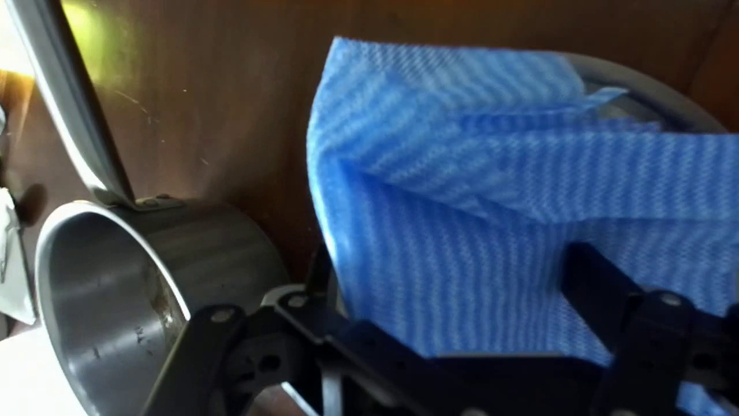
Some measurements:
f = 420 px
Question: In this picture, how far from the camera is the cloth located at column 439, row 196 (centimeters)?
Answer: 14.9

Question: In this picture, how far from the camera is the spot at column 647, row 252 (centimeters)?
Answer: 14.7

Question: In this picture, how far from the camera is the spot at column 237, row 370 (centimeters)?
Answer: 10.3

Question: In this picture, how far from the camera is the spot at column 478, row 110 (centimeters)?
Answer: 14.7

